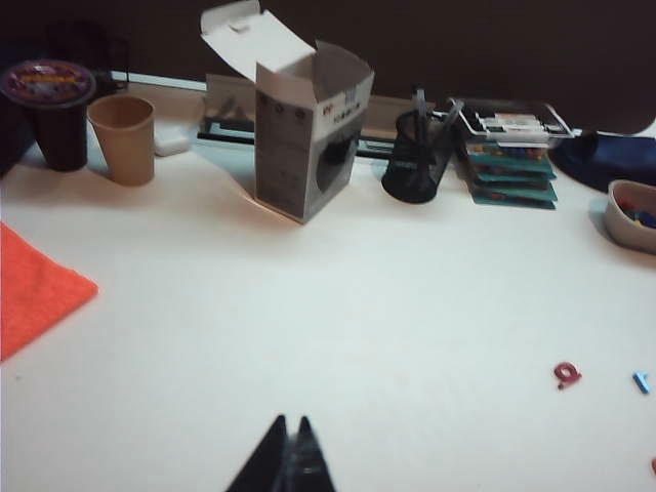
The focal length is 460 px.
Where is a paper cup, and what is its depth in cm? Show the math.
Pixel: (124, 138)
Edge pixels: (120, 94), (120, 185)
Size in pixels = 185 - 94 = 91 px
Physical size ~ 11.1 cm
Depth = focal length * physical size / size in pixels = 460 * 11.1 / 91 = 56.1 cm
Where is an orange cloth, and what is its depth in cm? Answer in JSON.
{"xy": [36, 292], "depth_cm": 46.5}
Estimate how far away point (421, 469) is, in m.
0.406
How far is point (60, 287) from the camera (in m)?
0.470
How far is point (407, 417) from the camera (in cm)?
43.9
